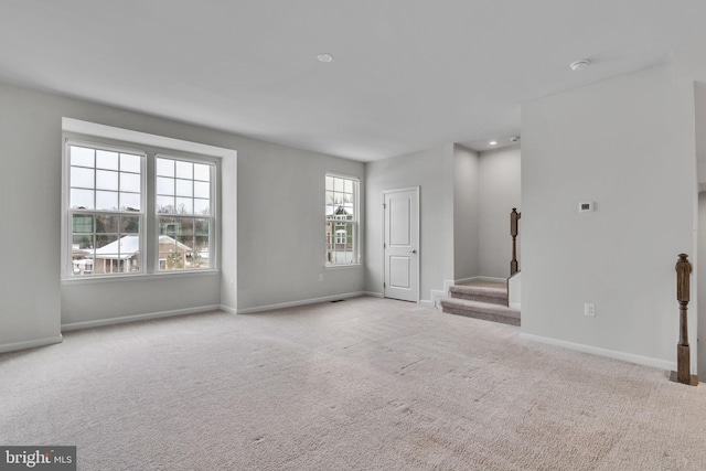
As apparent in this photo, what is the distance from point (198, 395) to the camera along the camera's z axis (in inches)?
107

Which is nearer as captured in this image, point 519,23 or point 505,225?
point 519,23

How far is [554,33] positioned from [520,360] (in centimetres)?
282

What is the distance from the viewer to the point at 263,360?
3467 millimetres

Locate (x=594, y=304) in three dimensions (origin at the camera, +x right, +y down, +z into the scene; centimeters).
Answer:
(242, 70, 361)

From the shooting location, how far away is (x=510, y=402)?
2.59m

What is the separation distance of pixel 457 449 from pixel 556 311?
97.4 inches

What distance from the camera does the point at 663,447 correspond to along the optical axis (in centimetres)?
205

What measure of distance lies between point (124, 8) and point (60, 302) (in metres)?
3.36

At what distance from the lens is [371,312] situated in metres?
5.61

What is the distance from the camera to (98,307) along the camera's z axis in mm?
4676

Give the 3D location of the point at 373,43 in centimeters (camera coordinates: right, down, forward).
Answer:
(16, -152, 285)

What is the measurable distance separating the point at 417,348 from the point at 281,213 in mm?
3302

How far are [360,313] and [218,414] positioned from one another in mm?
3275

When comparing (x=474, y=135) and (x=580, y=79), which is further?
(x=474, y=135)

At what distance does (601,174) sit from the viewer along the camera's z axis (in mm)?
3561

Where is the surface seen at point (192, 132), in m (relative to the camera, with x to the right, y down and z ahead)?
(-2.23, -1.42, 4.99)

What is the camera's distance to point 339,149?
6320mm

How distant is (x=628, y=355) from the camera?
3398mm

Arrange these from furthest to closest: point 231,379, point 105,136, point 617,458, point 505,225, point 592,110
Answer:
1. point 505,225
2. point 105,136
3. point 592,110
4. point 231,379
5. point 617,458

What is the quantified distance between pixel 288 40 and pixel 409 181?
13.4 ft

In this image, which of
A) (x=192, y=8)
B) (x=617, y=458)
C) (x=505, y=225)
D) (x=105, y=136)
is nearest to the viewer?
(x=617, y=458)
